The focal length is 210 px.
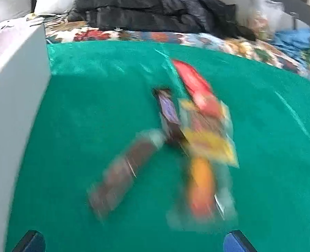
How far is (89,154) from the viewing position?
21.3 centimetres

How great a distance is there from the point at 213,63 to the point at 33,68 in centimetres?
34.3

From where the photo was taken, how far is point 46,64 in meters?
0.28

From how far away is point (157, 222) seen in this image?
169 mm

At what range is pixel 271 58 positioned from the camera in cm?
82.8

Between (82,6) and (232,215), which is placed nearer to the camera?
(232,215)

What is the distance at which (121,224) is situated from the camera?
162mm

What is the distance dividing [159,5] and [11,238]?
94.9 cm

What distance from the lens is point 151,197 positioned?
0.613ft

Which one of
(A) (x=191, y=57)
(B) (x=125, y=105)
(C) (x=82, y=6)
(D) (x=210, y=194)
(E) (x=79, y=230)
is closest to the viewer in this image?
(E) (x=79, y=230)

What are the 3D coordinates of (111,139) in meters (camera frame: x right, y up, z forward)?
(-0.049, -0.015, 0.232)

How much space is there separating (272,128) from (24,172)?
1.131 feet

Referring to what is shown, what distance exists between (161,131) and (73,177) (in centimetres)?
10.7

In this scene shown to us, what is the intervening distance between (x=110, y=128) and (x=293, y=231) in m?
0.24

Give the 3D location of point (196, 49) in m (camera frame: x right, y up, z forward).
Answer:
(0.101, 0.187, 0.480)

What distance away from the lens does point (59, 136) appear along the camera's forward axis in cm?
22.6

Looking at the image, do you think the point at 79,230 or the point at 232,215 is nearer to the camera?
the point at 79,230

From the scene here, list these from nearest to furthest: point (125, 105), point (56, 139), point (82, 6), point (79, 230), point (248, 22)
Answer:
point (79, 230) → point (56, 139) → point (125, 105) → point (82, 6) → point (248, 22)

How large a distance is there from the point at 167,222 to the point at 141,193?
3.7 centimetres

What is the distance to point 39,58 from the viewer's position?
0.25 m

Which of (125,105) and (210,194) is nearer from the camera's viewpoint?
(210,194)

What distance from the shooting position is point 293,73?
0.55 meters

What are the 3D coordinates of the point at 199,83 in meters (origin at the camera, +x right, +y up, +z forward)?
(0.066, 0.065, 0.308)
